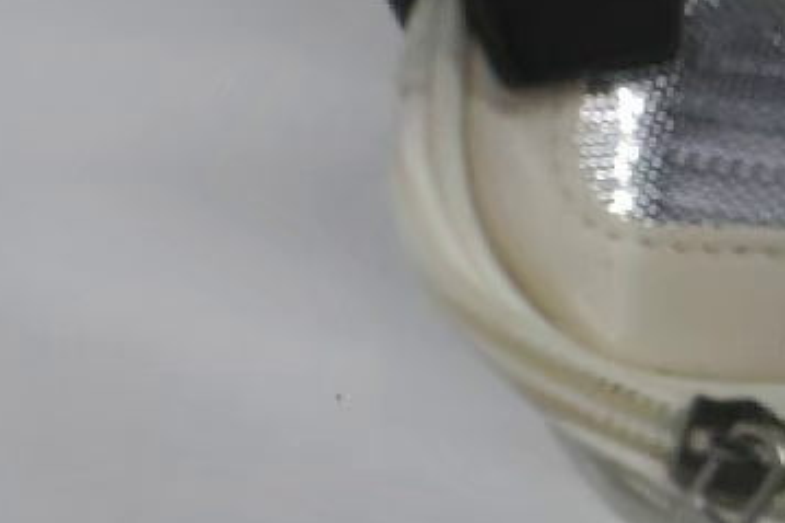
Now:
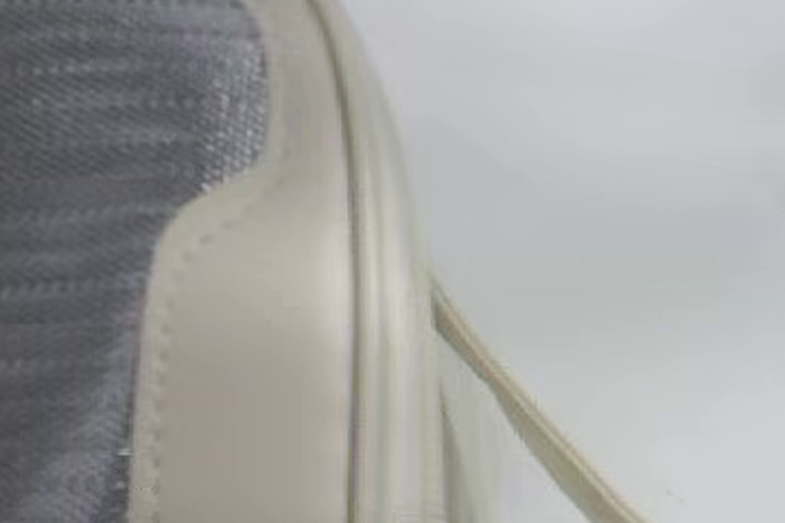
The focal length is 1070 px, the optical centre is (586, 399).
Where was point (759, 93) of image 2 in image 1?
out of view
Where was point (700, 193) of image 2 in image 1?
out of view
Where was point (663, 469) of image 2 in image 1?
out of view
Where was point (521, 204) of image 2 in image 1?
out of view
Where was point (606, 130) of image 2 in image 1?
out of view
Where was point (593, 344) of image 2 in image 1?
out of view
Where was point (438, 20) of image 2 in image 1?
out of view
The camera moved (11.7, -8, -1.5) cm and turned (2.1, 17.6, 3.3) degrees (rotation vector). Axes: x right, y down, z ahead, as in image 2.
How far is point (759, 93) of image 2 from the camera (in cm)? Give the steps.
In image 1: out of view, so can't triangulate
Depth by eye ≈ 31.9 cm
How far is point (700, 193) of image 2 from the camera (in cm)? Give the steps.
In image 1: out of view, so can't triangulate
Depth by eye ≈ 31.1 cm
